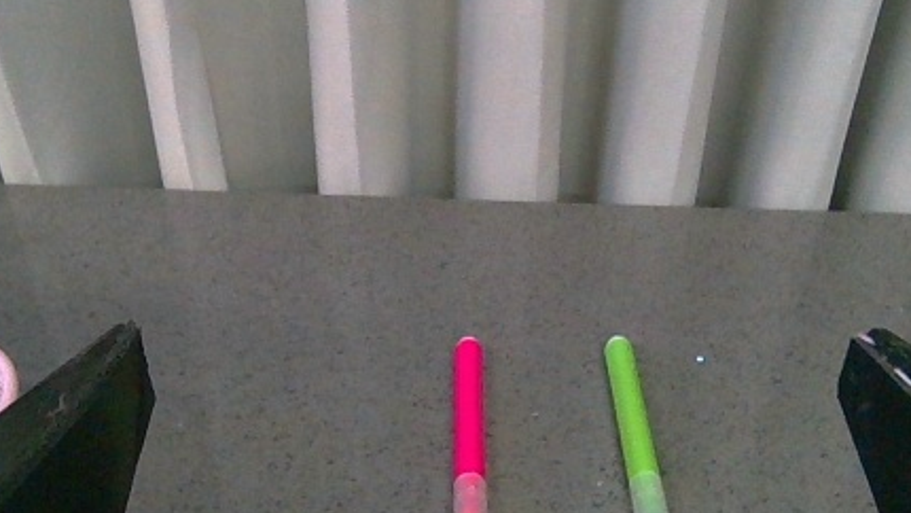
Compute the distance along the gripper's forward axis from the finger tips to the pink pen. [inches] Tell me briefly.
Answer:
10.1 in from the fingertips.
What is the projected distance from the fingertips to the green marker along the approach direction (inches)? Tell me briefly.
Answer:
Approximately 9.6 in.
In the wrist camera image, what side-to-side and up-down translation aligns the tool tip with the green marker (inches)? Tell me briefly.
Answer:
4.2 in right and 10.4 in down in the gripper's frame.
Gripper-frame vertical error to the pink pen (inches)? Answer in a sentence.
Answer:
Go 10.5 in down.
